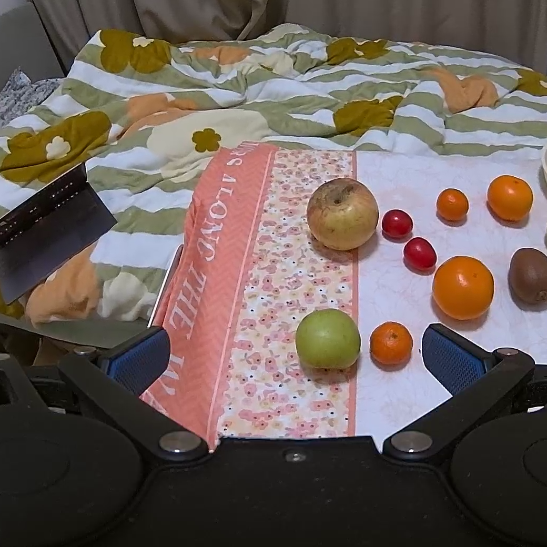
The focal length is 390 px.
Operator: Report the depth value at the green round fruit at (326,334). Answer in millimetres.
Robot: 288 mm
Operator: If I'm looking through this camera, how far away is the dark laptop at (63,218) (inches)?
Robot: 30.0 in
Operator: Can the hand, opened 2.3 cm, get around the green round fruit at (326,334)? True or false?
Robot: false
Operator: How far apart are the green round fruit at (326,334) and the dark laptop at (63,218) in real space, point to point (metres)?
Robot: 0.725 m
